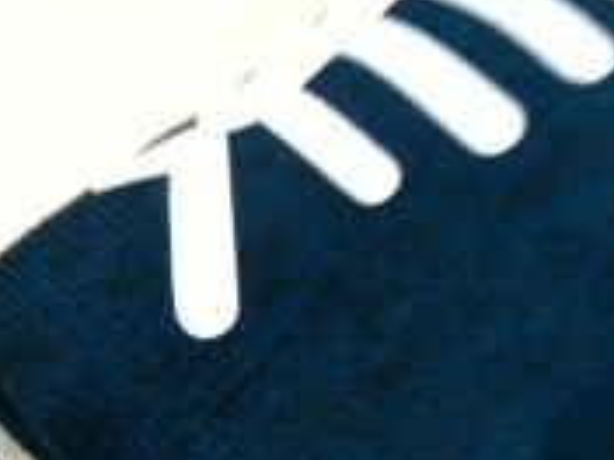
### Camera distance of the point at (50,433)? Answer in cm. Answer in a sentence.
From the lens, the point at (50,433) is about 11.7 cm away.

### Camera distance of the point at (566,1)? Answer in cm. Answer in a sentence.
From the lens, the point at (566,1) is about 18.5 cm away.

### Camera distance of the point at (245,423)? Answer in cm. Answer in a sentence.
From the lens, the point at (245,423) is about 11.8 cm away.

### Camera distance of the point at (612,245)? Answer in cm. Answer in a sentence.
From the lens, the point at (612,245) is about 14.6 cm away.

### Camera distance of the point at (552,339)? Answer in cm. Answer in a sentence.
From the lens, the point at (552,339) is about 13.3 cm away.

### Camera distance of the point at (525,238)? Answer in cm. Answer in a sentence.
From the lens, the point at (525,238) is about 14.7 cm away.

